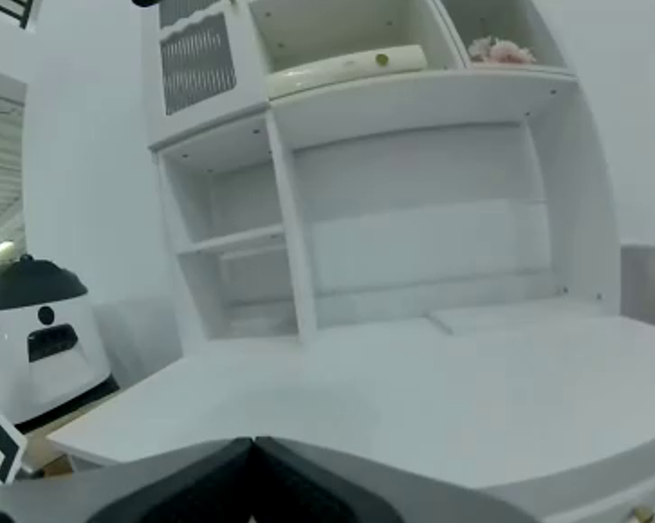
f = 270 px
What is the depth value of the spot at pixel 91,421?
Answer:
about 23.5 centimetres
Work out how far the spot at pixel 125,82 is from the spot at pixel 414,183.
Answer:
about 108.1 centimetres
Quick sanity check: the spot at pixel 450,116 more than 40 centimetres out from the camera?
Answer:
yes
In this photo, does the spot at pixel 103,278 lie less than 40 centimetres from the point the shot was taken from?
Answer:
no
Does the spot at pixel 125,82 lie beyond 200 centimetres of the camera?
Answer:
no
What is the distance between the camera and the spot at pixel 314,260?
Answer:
about 75.0 centimetres
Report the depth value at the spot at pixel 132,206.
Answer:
about 79.8 centimetres
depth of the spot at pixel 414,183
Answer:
about 73.1 centimetres
